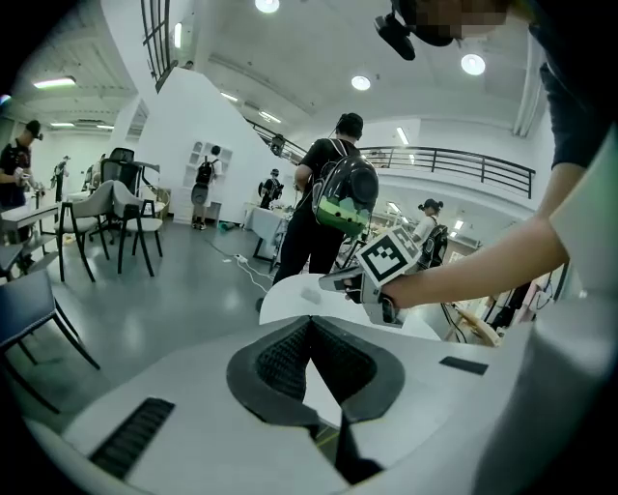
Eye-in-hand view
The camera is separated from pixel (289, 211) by 6.2 feet.
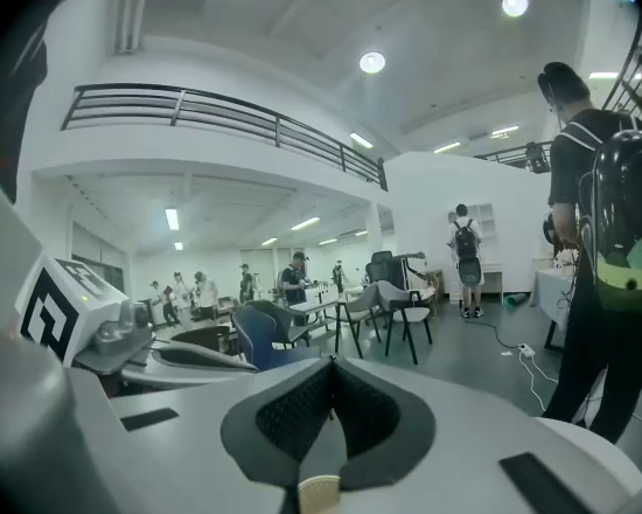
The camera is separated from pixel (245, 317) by 3.7 feet.
